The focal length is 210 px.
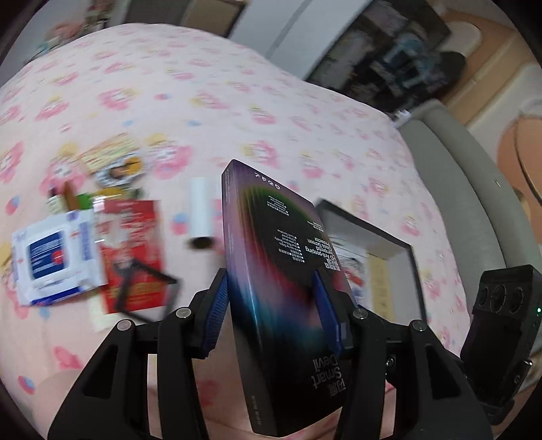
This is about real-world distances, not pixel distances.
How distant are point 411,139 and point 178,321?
55.93 inches

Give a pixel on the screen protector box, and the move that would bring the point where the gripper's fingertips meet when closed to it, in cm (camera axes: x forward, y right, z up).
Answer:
(281, 291), offset (-2.7, 0.6, -0.2)

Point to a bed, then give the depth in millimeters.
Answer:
[237,102], 497 millimeters

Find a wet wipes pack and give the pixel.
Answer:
(58,257)

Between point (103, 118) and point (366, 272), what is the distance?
596 mm

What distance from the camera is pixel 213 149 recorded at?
14.42 inches

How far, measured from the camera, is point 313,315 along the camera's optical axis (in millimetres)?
103

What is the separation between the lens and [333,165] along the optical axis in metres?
0.585

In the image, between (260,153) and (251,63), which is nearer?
(260,153)

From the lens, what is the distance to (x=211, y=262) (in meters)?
0.268

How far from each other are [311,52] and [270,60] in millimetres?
358

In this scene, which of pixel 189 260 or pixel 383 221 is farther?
pixel 383 221

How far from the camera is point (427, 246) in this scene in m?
0.552

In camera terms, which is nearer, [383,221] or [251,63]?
[383,221]

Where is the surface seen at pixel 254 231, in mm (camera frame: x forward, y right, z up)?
(123, -9, -6)

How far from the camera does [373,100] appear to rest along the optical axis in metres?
1.608

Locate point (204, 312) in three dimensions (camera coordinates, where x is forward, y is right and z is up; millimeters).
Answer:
(78, -27, -38)

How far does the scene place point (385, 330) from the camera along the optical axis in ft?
0.205

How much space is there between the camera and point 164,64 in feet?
1.409

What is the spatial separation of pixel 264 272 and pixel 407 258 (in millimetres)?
449
